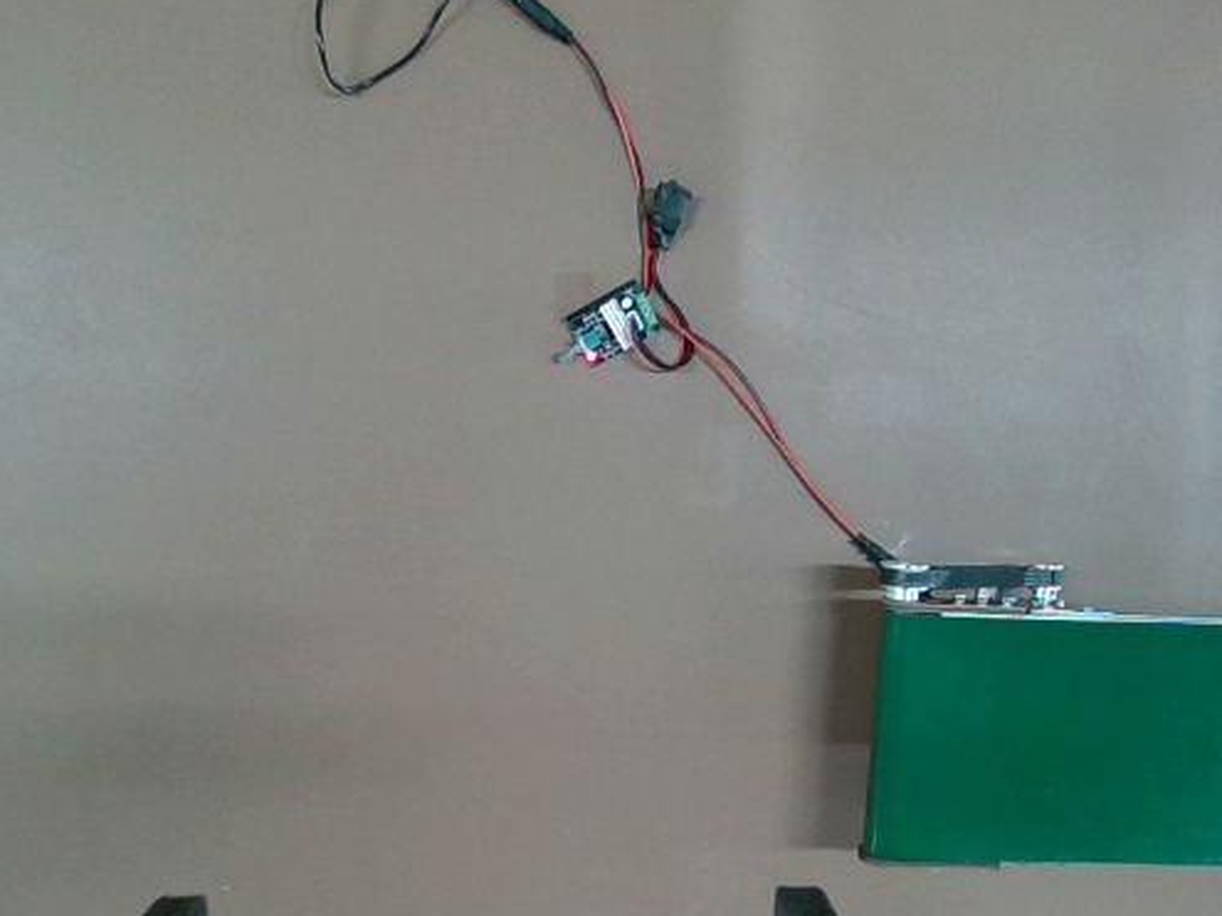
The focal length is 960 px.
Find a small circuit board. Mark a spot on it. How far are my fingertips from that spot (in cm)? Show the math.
Where the fingertips would meet: pixel (498, 913), depth ≈ 16.4 cm
Small circuit board: pixel (618, 319), depth ≈ 57.9 cm
Forward = object depth - fingertip depth = 57.9 - 16.4 = 41.5 cm
Right of the fingertips ≈ 4.6 cm
Down from the fingertips ≈ -20.3 cm
Distance = √(forward² + right² + down²) = √(41.5² + 4.6² + (-20.3)²) = 46.4 cm
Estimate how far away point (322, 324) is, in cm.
58.4
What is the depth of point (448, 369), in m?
0.590
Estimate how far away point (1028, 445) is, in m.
0.610
